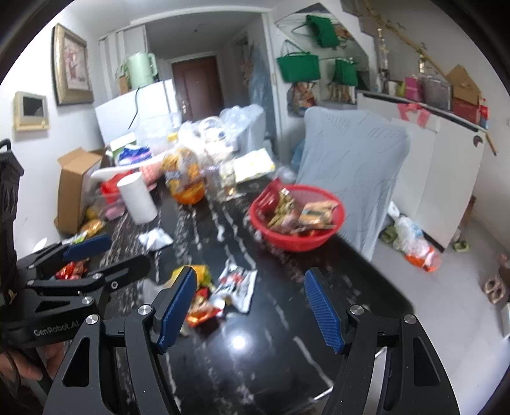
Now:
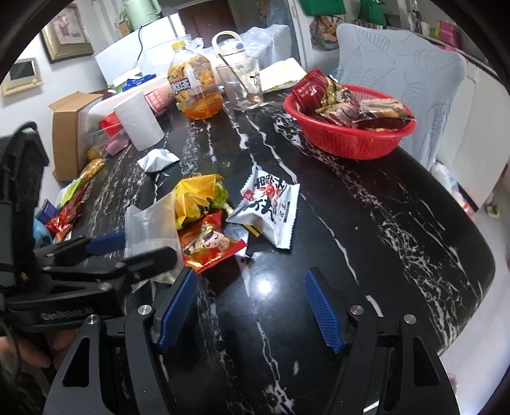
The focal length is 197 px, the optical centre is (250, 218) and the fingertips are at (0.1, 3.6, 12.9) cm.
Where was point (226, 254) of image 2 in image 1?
[211, 314]
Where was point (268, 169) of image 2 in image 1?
[237, 260]
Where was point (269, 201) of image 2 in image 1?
[236, 284]
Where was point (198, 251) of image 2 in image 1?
[194, 313]
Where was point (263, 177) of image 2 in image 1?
[233, 270]
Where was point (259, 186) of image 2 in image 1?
[230, 275]
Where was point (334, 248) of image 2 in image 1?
[274, 312]
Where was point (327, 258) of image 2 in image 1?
[270, 318]
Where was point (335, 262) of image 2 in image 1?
[274, 320]
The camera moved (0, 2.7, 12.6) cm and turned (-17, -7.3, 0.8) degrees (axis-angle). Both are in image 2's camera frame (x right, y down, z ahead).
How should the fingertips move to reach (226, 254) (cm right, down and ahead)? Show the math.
Same point in image 1: (211, 314)
Lens distortion: too large to triangulate
Depth ≈ 15.3 cm
Right of the camera = (x - centre x) * depth / focal length = (226 - 250) * 15.3 / 197 = -1.9 cm
Down from the camera = (y - centre y) * depth / focal length = (254 - 218) * 15.3 / 197 = 2.8 cm
Offset = (right, down, depth) - fingertips = (-1.9, 2.8, 15.3) - (0.1, 3.6, 12.9) = (-2.0, -0.8, 2.4) cm
If I closed now, would that point be between the fingertips? no
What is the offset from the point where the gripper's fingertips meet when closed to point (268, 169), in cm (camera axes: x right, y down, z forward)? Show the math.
Same point in image 1: (237, 260)
Lens distortion: small
Without the rotation = (237, 260) rotated by (17, 7.3, -0.8) degrees = (262, 201)
Parallax in y = 201 - 169 = 32 px
Pixels from centre = 201 - 218 = -17 px
Depth = (focal length * move down - pixels from centre * move ahead) / parallax = (197 * 2.7 - (-17) * 12.6) / 32 = (531.9 - (-214.2)) / 32 = 746.1 / 32 = 23.3 cm
Right of the camera = (x - centre x) * depth / focal length = (268 - 250) * 23.3 / 197 = 2.1 cm
Down from the camera = (y - centre y) * depth / focal length = (169 - 218) * 23.3 / 197 = -5.8 cm
Offset = (right, down, depth) - fingertips = (2.1, -5.8, 23.3) - (0.1, 3.6, 12.9) = (2.0, -9.4, 10.4) cm
If I closed now, would that point be between the fingertips? no
